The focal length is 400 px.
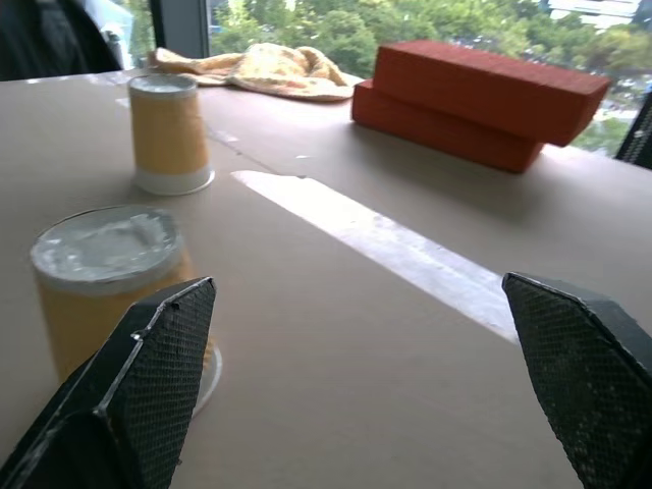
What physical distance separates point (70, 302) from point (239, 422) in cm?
8.6

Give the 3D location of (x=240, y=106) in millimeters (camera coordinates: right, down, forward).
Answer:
(-109, -193, 563)

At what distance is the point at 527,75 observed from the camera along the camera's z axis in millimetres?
403

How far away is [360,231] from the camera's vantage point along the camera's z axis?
321 mm

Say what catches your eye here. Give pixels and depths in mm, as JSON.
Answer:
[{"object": "tape strip", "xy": [377, 245], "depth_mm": 308}]

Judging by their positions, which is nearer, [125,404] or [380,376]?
[125,404]

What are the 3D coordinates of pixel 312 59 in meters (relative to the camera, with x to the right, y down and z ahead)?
(-0.011, -0.321, 0.697)

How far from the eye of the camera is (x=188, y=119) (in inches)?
12.82

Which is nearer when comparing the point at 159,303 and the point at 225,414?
the point at 159,303

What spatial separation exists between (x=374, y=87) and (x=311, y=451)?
42.9cm

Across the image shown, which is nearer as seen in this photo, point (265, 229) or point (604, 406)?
point (604, 406)

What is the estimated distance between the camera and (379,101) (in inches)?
19.41

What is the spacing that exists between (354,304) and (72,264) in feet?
0.509

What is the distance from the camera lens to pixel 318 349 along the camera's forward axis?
0.709 feet

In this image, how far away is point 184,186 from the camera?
34.2cm

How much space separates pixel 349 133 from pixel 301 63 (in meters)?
0.258

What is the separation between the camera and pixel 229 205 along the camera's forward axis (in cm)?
33.7

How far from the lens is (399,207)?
36.0cm
